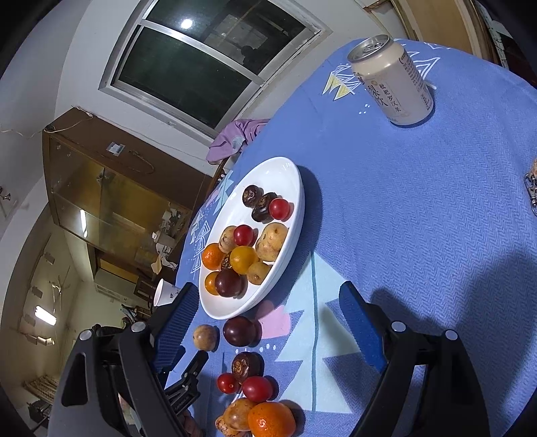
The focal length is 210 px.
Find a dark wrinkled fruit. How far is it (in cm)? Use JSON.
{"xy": [252, 193], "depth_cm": 34.4}
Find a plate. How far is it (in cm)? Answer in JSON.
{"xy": [277, 175], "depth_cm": 31.6}
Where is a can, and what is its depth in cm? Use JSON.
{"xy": [392, 91], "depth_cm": 13.4}
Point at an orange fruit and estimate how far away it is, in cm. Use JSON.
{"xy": [211, 257], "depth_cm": 33.1}
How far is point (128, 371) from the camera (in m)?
0.044
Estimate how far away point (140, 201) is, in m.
1.252
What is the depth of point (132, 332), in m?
0.062
